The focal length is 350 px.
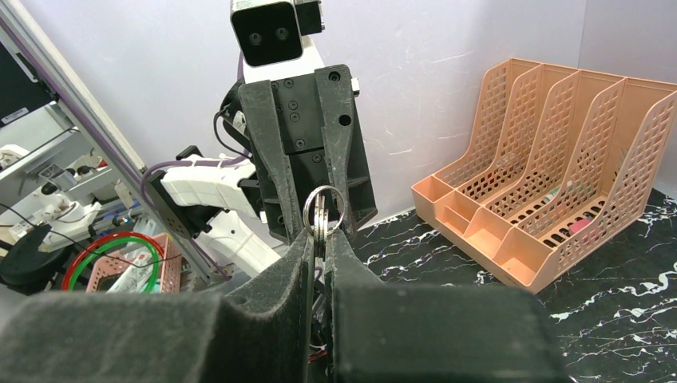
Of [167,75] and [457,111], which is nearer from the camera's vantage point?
[167,75]

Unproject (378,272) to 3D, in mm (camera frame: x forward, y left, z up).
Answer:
(766, -86, -171)

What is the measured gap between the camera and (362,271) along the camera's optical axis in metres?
0.094

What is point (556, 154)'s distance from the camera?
2.426ft

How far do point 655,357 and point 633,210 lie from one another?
0.283 metres

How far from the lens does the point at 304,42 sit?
0.807 feet

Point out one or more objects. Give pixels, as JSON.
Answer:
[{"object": "ring", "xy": [323, 214]}]

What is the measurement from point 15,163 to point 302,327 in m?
0.866

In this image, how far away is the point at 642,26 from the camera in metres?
0.664

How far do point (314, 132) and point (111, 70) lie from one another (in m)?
0.588

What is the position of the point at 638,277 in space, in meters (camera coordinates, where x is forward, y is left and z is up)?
(0.595, -0.520, -0.143)

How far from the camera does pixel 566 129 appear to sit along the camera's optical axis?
0.711 m

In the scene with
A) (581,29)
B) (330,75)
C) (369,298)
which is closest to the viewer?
(369,298)

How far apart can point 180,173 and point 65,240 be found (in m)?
1.066

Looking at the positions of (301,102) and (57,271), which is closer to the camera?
(301,102)

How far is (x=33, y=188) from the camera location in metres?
0.755

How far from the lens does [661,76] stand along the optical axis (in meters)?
0.663

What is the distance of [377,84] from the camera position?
74.4cm
